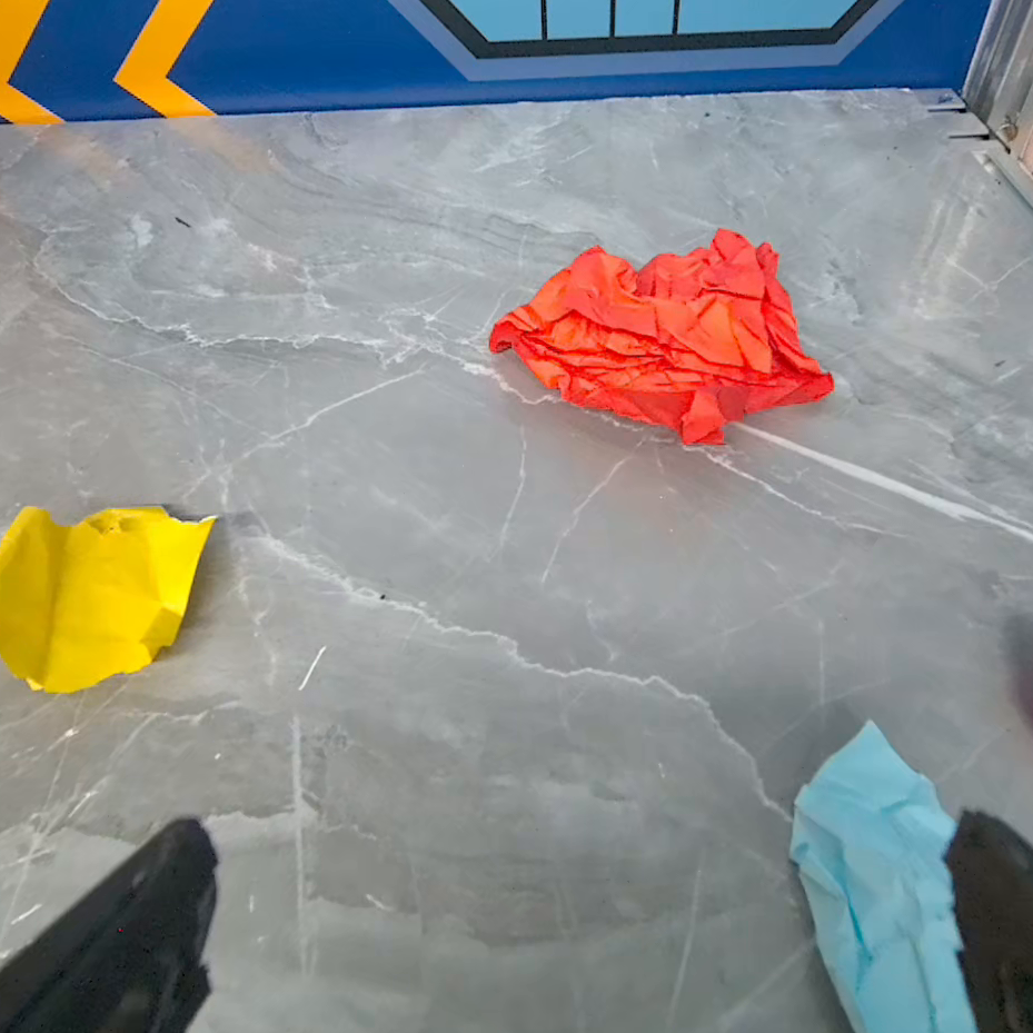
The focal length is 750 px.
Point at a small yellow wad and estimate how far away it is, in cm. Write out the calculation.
Position in the image: (82, 591)
Edges: (91, 516), (91, 685)
Size in pixels = 685 − 516 = 169 px
Actual size ≈ 4.4 cm
Depth = focal length × actual size / size in pixels = 750 × 4.4 / 169 = 19.5 cm
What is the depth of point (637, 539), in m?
0.218
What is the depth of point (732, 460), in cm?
23.8
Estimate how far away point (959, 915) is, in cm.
9.4
